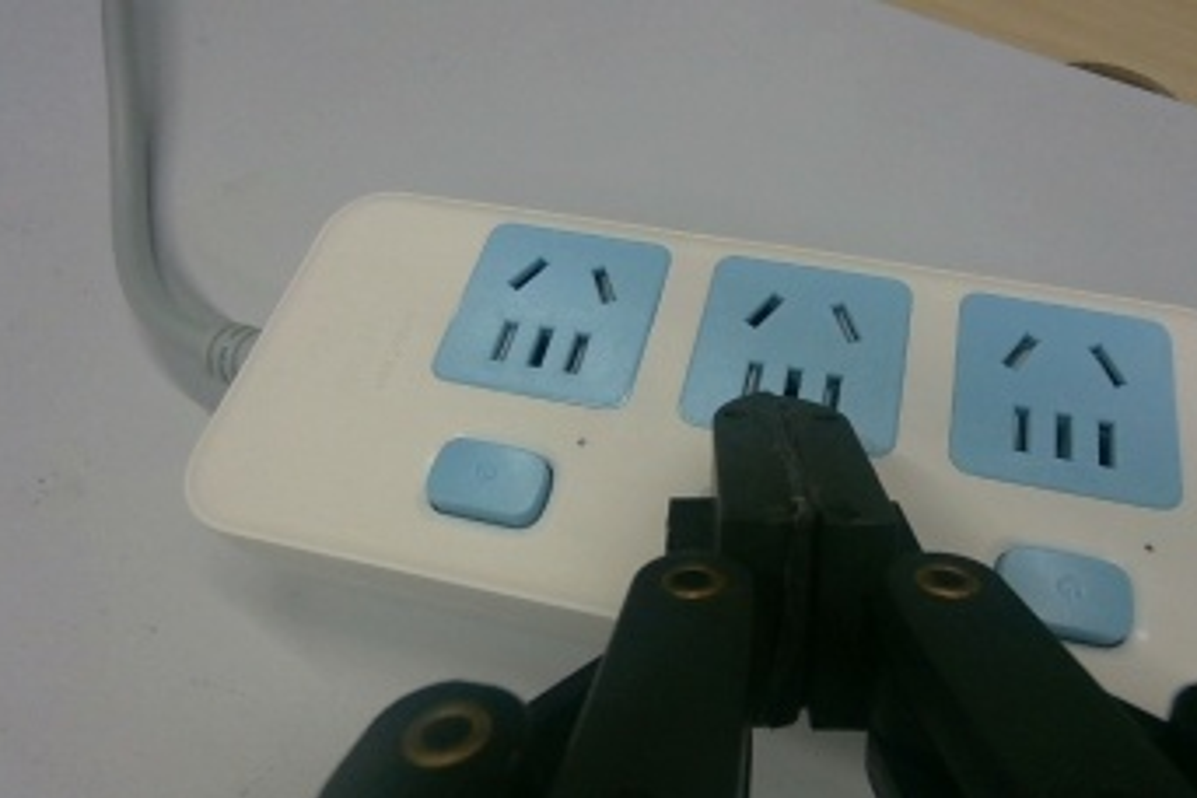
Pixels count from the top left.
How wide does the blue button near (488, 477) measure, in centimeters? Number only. 1.1
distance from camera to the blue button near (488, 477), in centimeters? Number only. 11.4
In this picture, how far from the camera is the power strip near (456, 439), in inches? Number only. 4.6
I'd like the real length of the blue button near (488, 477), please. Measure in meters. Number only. 0.018
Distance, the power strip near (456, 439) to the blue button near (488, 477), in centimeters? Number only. 0.9
